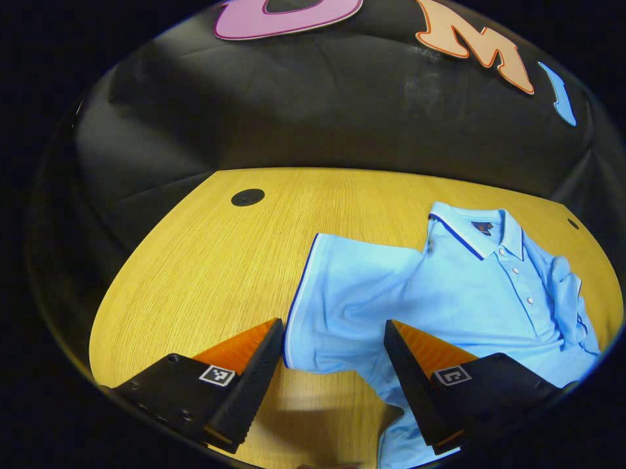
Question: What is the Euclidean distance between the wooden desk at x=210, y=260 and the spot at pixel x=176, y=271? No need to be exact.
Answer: 46mm

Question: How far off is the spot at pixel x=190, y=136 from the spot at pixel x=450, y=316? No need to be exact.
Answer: 516mm

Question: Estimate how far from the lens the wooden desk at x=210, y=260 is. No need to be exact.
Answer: 204mm

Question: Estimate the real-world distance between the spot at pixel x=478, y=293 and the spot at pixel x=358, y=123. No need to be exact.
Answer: 337mm

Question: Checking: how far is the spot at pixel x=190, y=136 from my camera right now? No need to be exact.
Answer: 327mm

